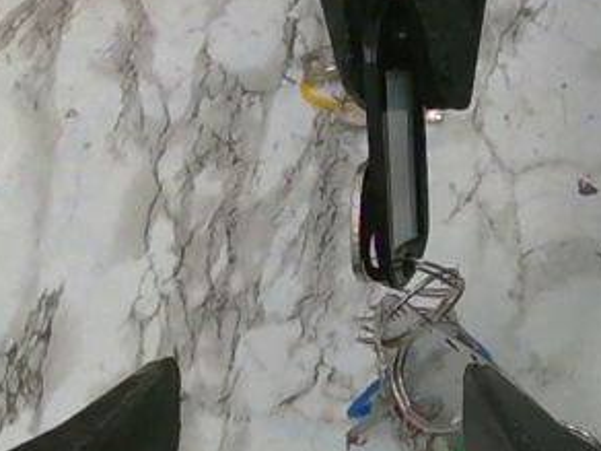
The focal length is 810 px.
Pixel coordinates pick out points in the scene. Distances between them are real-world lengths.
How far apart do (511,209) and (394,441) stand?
4.59 inches

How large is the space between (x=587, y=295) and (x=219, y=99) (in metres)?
0.213

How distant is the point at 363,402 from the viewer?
0.335 metres

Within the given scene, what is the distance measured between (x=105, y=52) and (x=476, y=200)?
231mm

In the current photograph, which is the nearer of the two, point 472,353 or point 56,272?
point 472,353

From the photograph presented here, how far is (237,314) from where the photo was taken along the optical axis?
373 mm

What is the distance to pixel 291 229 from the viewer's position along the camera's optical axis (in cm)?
38.5

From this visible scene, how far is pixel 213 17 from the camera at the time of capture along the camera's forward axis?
1.504 ft

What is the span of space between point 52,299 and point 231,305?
0.094 metres

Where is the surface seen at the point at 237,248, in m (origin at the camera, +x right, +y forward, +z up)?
(-0.030, 0.389, -0.011)

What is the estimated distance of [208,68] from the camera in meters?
0.443

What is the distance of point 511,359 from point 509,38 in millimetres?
166

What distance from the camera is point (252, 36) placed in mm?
445

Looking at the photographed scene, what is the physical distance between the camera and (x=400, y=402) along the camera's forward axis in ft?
1.075

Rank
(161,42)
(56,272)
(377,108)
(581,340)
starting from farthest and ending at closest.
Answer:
(161,42) → (56,272) → (581,340) → (377,108)

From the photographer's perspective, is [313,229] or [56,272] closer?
[313,229]

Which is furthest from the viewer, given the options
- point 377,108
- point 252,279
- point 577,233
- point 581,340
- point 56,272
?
point 56,272

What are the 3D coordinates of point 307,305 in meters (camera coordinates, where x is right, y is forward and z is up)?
(0.004, 0.366, -0.037)

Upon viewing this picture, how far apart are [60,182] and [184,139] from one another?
0.229 feet

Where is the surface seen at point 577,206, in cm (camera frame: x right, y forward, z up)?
(12.3, 35.2, 0.8)

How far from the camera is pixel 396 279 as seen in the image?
0.136 meters

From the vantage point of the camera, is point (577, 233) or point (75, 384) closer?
point (577, 233)

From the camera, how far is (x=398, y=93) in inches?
5.32
